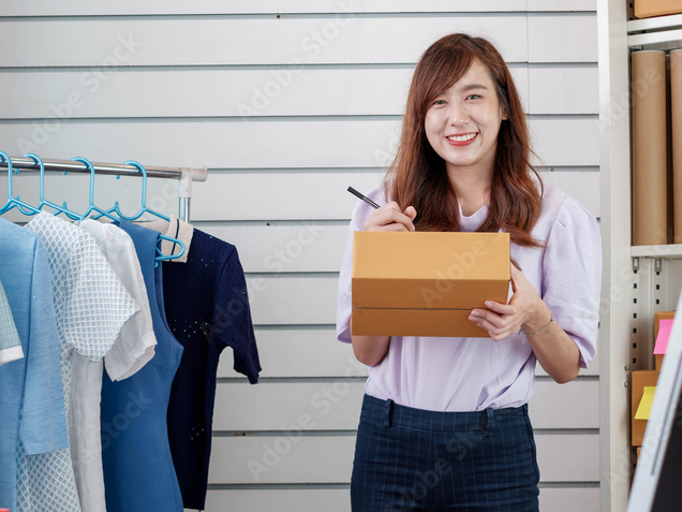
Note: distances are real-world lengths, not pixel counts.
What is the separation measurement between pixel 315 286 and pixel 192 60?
0.86 m

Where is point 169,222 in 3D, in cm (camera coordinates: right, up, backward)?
(-44, 9, -229)

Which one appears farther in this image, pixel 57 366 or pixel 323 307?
pixel 323 307

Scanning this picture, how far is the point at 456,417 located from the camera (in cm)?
169

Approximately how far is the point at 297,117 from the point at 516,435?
156cm

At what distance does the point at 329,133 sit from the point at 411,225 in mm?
1254

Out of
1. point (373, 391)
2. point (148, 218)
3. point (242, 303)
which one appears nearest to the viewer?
point (373, 391)

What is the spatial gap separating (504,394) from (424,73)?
27.2 inches

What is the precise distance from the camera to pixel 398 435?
1.71 meters

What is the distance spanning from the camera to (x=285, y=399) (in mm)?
2916

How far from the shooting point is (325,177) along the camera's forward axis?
2.94 m

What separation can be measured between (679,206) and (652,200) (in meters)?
0.07

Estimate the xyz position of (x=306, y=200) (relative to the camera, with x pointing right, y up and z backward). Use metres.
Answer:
(-0.12, 0.19, -2.93)

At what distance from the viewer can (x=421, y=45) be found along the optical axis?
2936 millimetres

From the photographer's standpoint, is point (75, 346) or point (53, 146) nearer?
point (75, 346)

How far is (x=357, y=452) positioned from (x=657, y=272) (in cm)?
103

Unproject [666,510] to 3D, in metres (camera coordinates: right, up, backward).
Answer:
(0.28, -0.22, -0.74)

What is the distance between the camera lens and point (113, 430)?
2097 mm

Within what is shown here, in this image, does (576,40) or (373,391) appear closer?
(373,391)

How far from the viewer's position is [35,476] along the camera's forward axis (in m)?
1.91

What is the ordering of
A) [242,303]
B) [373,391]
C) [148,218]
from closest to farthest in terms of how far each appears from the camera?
[373,391]
[242,303]
[148,218]

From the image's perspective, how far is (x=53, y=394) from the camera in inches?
73.1

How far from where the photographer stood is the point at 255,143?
295cm
